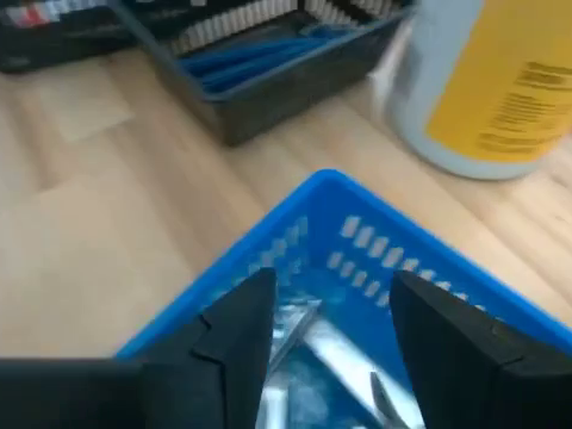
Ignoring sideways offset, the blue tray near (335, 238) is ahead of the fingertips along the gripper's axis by 5.8 centimetres.
